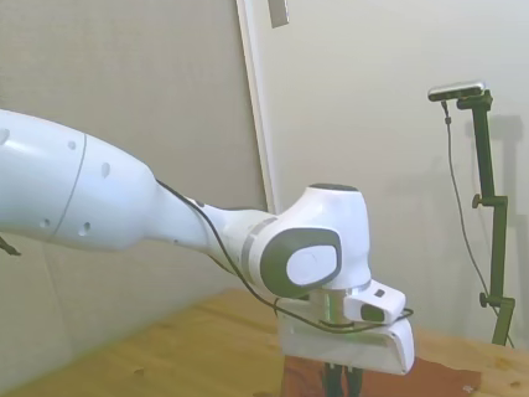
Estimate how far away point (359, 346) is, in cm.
66.8
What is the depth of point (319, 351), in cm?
70.1
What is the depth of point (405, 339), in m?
0.633
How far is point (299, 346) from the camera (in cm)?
71.4
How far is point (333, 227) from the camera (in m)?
0.606
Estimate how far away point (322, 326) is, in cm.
69.0
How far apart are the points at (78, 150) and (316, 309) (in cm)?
35.0
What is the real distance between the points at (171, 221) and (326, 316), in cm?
23.4
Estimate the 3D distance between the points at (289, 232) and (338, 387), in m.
0.273
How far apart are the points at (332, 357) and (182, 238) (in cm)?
26.7
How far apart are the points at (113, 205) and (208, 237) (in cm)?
20.3
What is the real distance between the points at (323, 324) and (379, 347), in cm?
8.1
